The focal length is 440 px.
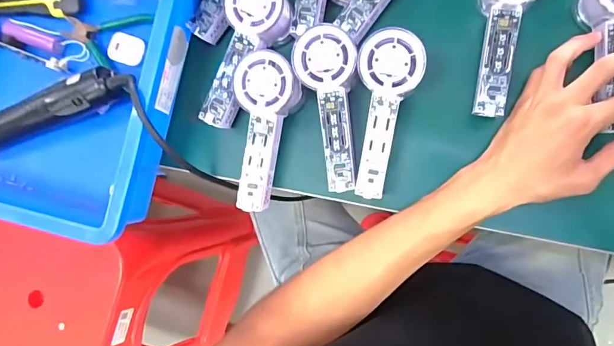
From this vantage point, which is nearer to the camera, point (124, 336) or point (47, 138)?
point (47, 138)

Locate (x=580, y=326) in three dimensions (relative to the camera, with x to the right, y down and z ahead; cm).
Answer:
(32.3, 18.1, 48.7)

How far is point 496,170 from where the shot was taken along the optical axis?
0.358 meters

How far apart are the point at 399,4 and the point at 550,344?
1.258ft

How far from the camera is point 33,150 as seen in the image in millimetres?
502

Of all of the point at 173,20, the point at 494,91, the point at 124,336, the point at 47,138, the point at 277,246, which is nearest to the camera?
the point at 494,91

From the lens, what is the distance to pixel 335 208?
65.0cm

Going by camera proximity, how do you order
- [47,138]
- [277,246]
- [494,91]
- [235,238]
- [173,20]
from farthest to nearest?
[235,238] > [277,246] > [47,138] > [173,20] > [494,91]

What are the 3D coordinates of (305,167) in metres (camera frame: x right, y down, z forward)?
(-0.001, -0.006, 0.467)

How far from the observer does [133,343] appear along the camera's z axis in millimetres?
825

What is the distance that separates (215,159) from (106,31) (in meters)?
0.191

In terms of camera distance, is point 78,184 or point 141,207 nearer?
point 141,207

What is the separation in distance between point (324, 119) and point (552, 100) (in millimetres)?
197

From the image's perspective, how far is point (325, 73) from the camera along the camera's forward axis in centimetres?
39.0

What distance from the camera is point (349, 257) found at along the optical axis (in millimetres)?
372

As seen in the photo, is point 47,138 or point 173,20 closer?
point 173,20

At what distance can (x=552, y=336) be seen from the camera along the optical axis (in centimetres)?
45.1

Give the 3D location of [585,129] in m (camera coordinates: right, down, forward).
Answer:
(0.219, -0.034, 0.326)

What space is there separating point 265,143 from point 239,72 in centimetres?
7.0

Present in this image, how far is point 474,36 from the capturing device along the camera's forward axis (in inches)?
16.48

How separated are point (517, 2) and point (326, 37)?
16.7 cm

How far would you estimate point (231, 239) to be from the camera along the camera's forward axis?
1.131 metres

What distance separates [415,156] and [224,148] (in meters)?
0.201
